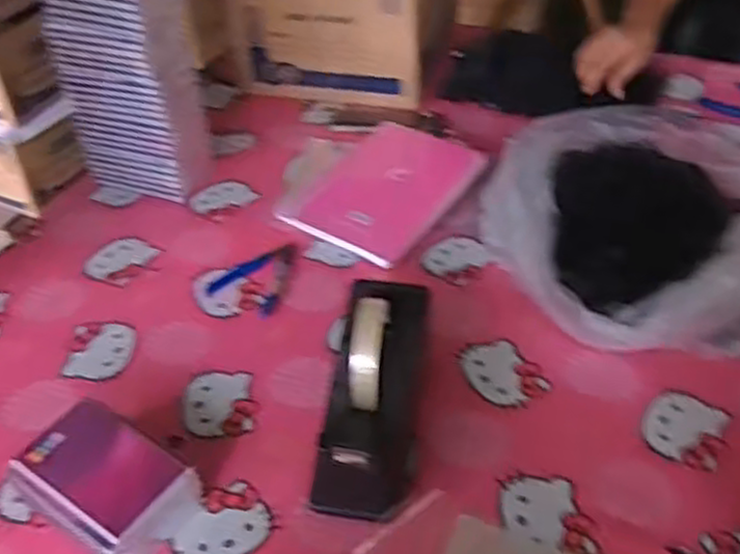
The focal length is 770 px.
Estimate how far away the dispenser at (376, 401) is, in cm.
66.8
